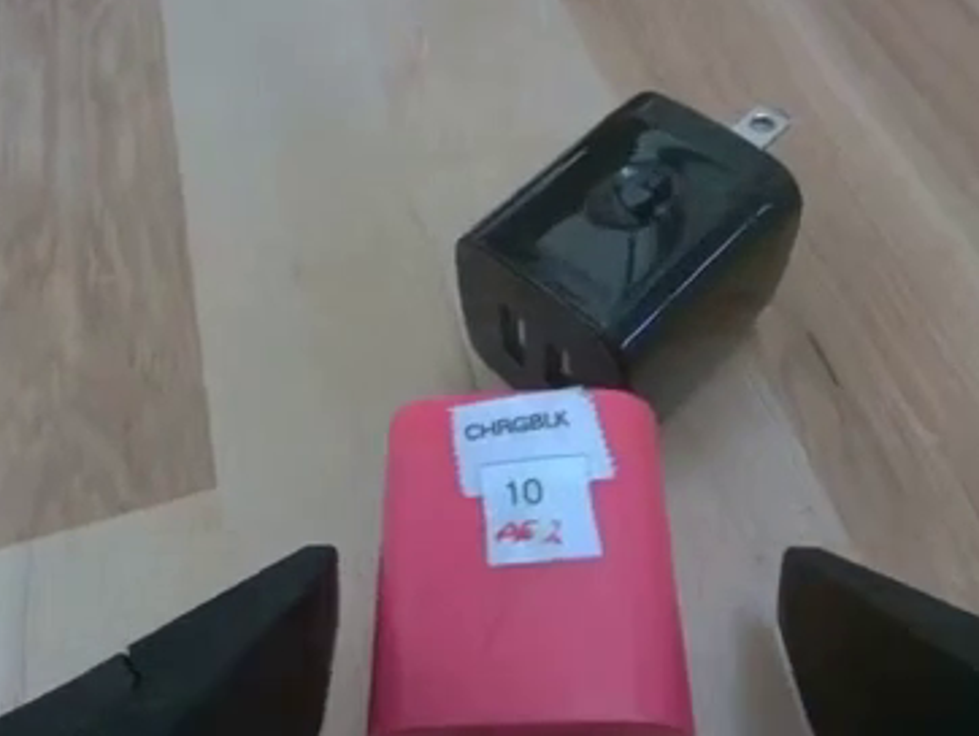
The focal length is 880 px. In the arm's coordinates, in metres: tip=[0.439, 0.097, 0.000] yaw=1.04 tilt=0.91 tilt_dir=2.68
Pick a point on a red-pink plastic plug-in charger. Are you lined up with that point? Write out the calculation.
Red-pink plastic plug-in charger: at (531, 585)
Where the gripper would land if it went straight down: (565, 576)
Gap right in the picture ≈ -0.004 m
Gap up in the picture ≈ -0.008 m
Picture right, in the arm's axes = (cos(yaw), sin(yaw)) = (cos(1.04), sin(1.04)) = (0.506, 0.862)
Picture up, in the arm's axes = (-sin(yaw), cos(yaw)) = (-0.862, 0.506)
Move = gap right · picture right + gap up · picture up = -0.004 · (0.506, 0.862) + (-0.008) · (-0.862, 0.506) = (0.005, -0.007) m
Target = tip + move = (0.439, 0.097) + (0.005, -0.007) = (0.444, 0.090) m
Distance to move = √(0.005² + (-0.007)²) = 0.009 m
Lined up (within 0.02 m)? 0.009 < 0.02, so yes
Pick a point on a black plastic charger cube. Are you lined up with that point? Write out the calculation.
Black plastic charger cube: at (634, 255)
Where the gripper would land if it went straight down: (565, 576)
Gap right in the picture ≈ 0.010 m
Gap up in the picture ≈ 0.037 m
Picture right, in the arm's axes = (cos(yaw), sin(yaw)) = (cos(1.04), sin(1.04)) = (0.506, 0.862)
Picture up, in the arm's axes = (-sin(yaw), cos(yaw)) = (-0.862, 0.506)
Move = gap right · picture right + gap up · picture up = 0.010 · (0.506, 0.862) + 0.037 · (-0.862, 0.506) = (-0.027, 0.027) m
Target = tip + move = (0.439, 0.097) + (-0.027, 0.027) = (0.412, 0.124) m
Distance to move = √((-0.027)² + 0.027²) = 0.038 m
Lined up (within 0.02 m)? 0.038 ≥ 0.02, so no
